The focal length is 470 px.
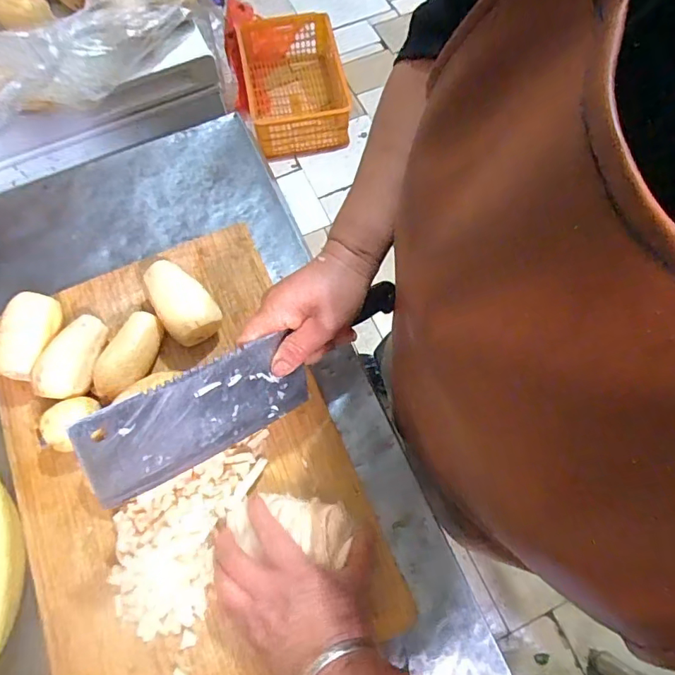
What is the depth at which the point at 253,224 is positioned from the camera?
57.8 cm

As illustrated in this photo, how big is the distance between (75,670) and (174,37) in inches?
27.21

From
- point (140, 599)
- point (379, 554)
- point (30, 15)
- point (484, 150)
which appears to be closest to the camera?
point (484, 150)

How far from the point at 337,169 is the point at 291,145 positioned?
0.172 m

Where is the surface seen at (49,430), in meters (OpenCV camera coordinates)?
(-0.263, 0.085, 0.433)

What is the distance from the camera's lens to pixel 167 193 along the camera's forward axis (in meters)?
0.600

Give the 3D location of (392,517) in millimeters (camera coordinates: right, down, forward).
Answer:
(54, 178, 468)

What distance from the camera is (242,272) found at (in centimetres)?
53.1

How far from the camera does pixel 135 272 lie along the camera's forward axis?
0.526 meters

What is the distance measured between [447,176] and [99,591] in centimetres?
44.7

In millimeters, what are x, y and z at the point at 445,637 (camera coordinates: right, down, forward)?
(98, 271, 429)

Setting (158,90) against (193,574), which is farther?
(158,90)

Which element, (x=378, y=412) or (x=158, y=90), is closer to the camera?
(x=378, y=412)

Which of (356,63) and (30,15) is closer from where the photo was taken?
(30,15)

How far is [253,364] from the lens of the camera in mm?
376

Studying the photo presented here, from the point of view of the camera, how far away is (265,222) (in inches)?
22.75

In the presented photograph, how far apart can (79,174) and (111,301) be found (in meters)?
0.212

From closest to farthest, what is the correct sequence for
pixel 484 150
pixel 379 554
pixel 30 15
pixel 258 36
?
pixel 484 150 < pixel 379 554 < pixel 30 15 < pixel 258 36

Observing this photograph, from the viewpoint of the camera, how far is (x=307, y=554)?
39.6cm

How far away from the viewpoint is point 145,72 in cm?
59.3

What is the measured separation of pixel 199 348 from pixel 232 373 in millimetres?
145

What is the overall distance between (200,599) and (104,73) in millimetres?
581

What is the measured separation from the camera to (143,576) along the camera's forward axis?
0.406 m
